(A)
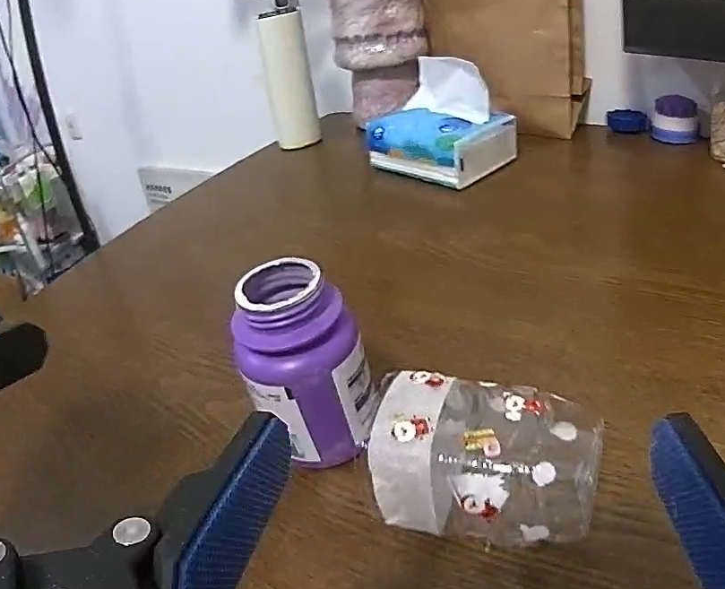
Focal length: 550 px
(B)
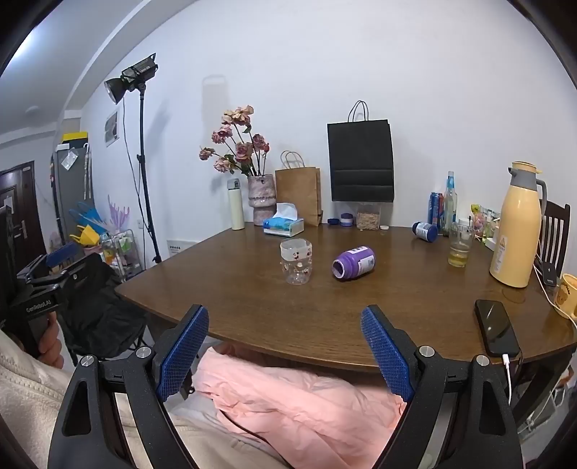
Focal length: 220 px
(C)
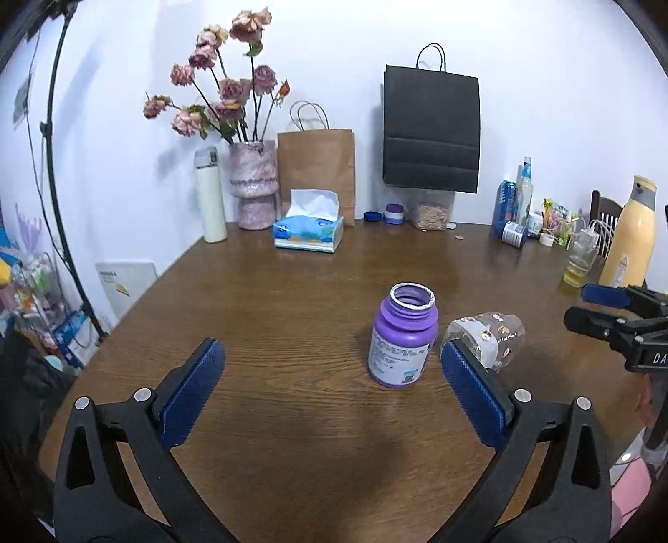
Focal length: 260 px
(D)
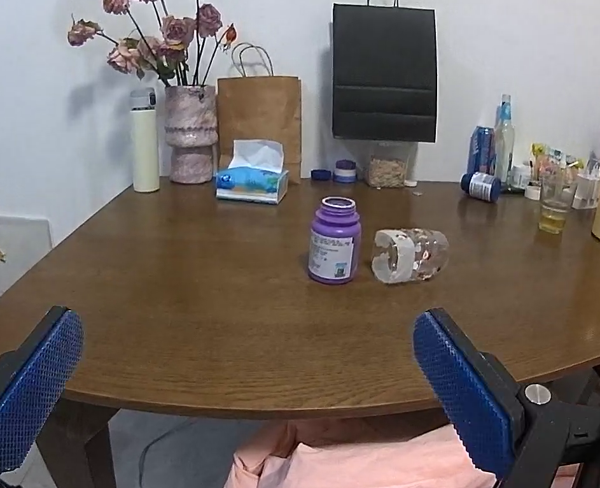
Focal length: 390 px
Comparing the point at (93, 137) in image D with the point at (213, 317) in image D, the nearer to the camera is the point at (213, 317) in image D.
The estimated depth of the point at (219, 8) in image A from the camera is 95.5 cm.
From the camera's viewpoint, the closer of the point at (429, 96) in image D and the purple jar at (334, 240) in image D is the purple jar at (334, 240) in image D.
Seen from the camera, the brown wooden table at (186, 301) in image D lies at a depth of 43.7 cm.
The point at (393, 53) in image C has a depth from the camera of 54.1 cm.
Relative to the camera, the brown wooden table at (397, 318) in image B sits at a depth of 34.6 cm.
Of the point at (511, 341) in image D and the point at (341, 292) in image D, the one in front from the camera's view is the point at (511, 341) in image D.
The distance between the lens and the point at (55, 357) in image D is 8.2 cm.
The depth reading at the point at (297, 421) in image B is 24.3 cm.
